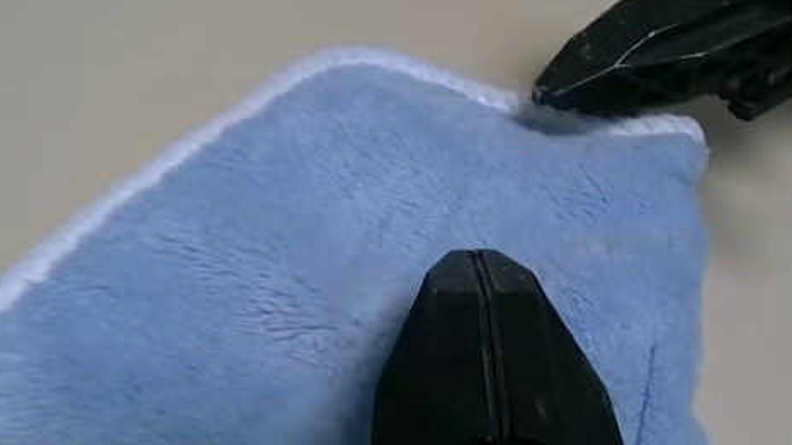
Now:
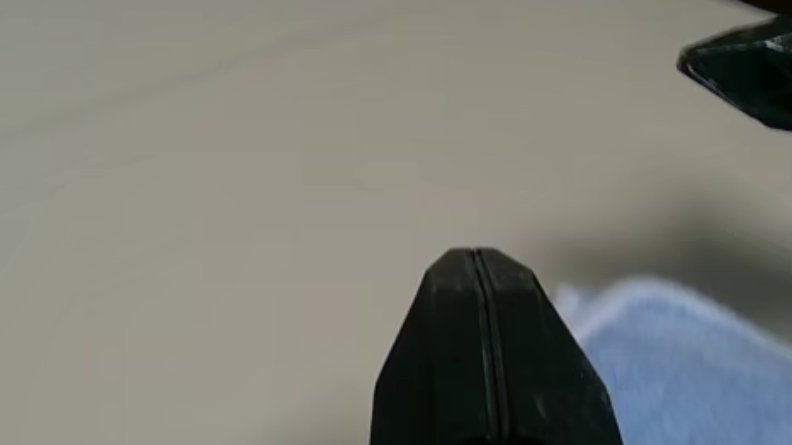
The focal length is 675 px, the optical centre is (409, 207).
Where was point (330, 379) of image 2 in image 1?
[24, 248]
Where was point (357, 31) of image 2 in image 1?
out of view
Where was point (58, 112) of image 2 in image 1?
out of view
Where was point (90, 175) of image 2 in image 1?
out of view
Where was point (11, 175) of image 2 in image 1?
out of view
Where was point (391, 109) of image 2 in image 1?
out of view
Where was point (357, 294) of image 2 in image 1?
[62, 150]
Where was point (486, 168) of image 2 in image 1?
out of view
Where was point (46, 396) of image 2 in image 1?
out of view
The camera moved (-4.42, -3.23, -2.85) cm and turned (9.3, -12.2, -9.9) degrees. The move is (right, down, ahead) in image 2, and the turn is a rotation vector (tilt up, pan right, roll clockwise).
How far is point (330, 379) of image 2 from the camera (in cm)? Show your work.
Same point in image 1: (24, 248)
Lens distortion: small
Corrected for the turn = (24, 248) rotated by (-9.3, 12.2, 9.9) degrees = (182, 300)
Disparity in x = 182 − 330 = -148 px
Pixels from centre = 182 − 409 = -227 px
Depth = (focal length × move right − pixels from centre × move ahead) ÷ disparity = (675 × (-4.42) − (-227) × (-2.85)) ÷ (-148) = (-2983.5 − 646.95) ÷ (-148) = -3630.45 ÷ (-148) = 24.5 cm
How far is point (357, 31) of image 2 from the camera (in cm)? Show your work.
Same point in image 1: out of view, so can't triangulate
Estimated depth ≈ 51.0 cm
